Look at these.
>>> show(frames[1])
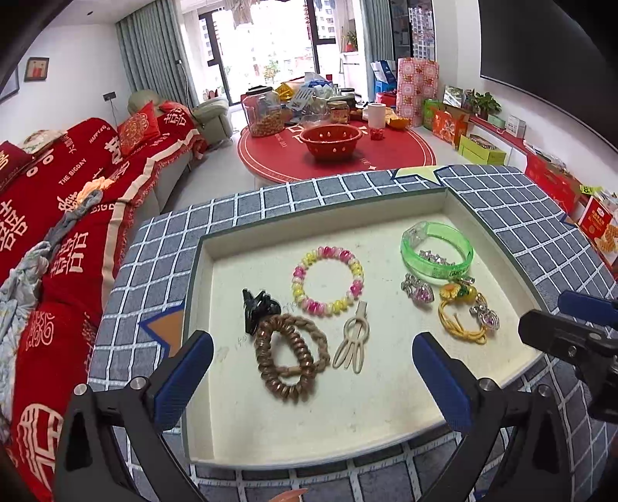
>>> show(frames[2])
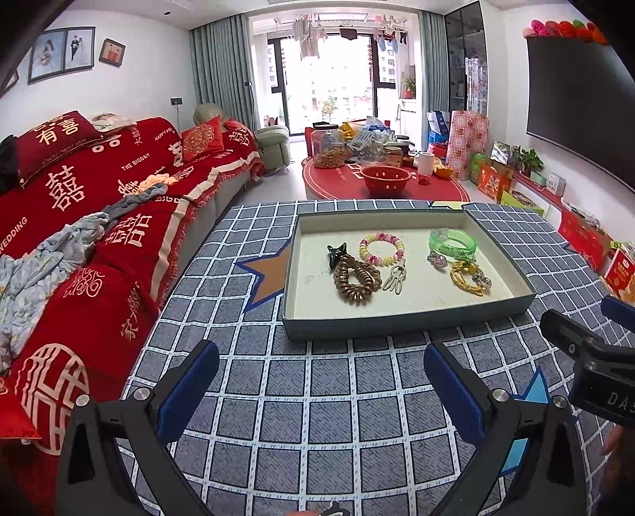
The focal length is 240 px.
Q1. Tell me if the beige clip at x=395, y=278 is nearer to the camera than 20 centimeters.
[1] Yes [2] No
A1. [2] No

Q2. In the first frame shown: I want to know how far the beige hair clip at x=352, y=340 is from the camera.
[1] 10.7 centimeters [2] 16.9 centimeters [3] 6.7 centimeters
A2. [2] 16.9 centimeters

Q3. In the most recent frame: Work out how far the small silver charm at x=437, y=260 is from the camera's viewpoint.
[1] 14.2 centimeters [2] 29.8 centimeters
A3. [2] 29.8 centimeters

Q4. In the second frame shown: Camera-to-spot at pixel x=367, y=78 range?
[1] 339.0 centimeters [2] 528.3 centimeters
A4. [1] 339.0 centimeters

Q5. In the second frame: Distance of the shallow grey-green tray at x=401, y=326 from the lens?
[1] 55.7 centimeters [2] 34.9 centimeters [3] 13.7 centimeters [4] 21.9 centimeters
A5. [4] 21.9 centimeters

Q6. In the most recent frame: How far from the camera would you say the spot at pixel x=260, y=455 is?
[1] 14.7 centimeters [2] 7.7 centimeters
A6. [1] 14.7 centimeters

